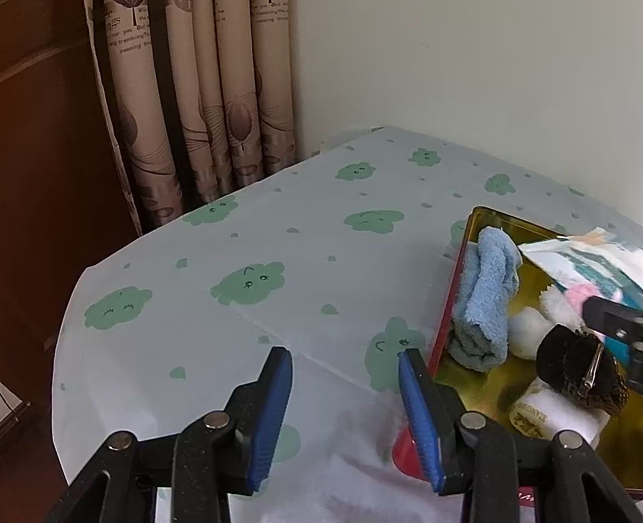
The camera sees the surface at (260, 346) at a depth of 22.9 cm.
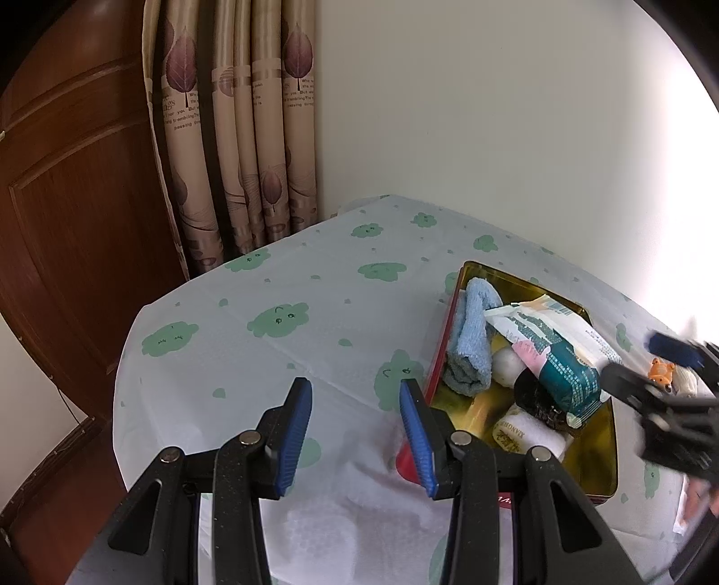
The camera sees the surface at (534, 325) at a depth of 19.4 cm.
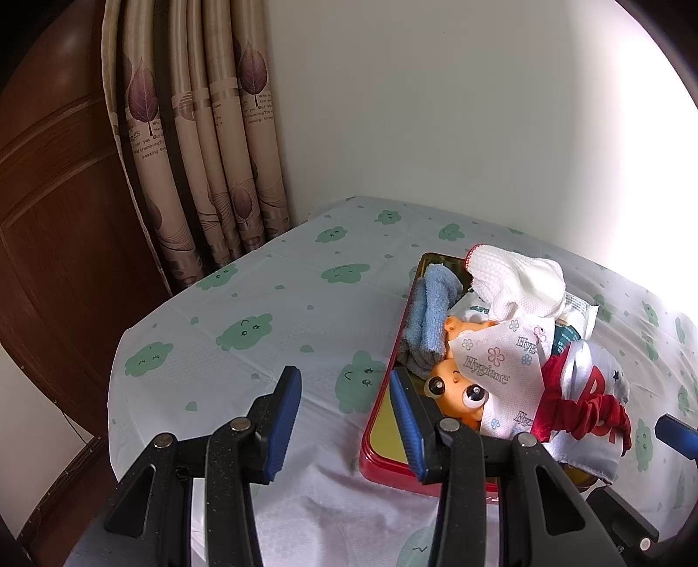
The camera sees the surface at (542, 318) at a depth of 15.6 cm.
